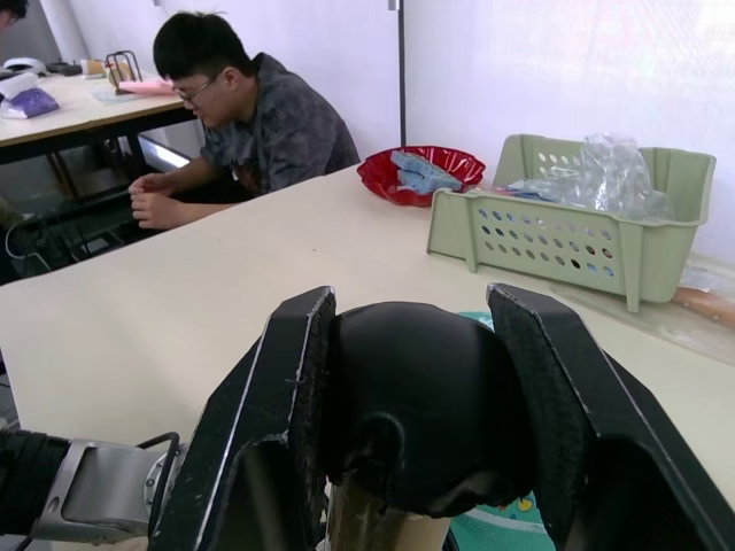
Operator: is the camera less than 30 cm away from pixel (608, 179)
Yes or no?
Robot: No
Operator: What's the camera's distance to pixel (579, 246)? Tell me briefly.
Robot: Maybe 53.4 cm.
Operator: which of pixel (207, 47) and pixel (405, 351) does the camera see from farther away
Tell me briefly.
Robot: Pixel (207, 47), it's more distant.
